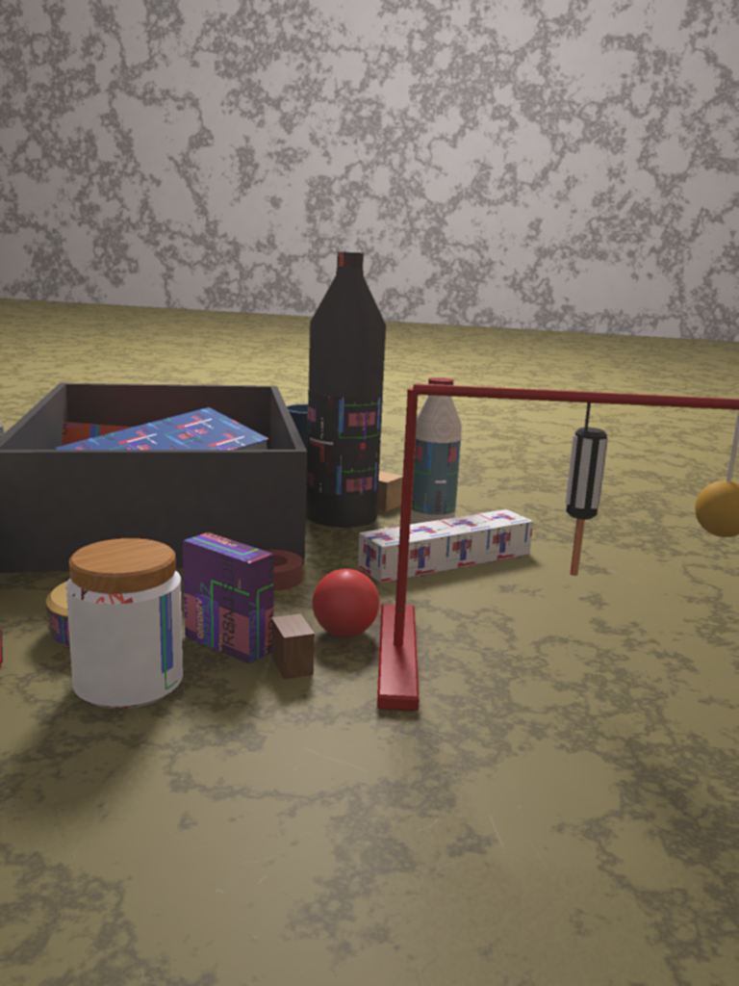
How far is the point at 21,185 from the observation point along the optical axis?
3999 millimetres

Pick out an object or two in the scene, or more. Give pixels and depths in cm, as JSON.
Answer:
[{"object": "screwdriver", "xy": [585, 482], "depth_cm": 60.9}, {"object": "bottle", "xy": [436, 458], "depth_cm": 95.8}]

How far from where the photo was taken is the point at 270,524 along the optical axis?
828 millimetres

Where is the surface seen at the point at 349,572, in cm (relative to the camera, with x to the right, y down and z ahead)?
(-1.6, 6.6, 68.1)

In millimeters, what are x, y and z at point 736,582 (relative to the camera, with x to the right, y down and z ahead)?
(381, 92, 851)

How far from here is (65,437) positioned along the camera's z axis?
3.277 ft

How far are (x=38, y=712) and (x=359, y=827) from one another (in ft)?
0.809

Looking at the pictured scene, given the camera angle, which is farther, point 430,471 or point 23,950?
point 430,471

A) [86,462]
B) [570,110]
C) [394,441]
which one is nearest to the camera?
[86,462]

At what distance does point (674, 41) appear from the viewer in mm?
3309

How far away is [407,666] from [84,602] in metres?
0.240

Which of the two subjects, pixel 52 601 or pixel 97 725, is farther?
pixel 52 601

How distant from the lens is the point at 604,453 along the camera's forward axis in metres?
0.609

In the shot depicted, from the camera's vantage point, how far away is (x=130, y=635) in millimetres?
552

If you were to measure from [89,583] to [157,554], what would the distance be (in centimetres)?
5.3

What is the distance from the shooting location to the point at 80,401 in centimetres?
113.6

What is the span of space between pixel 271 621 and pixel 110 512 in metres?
0.245

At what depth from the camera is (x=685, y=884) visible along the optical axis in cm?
43.3
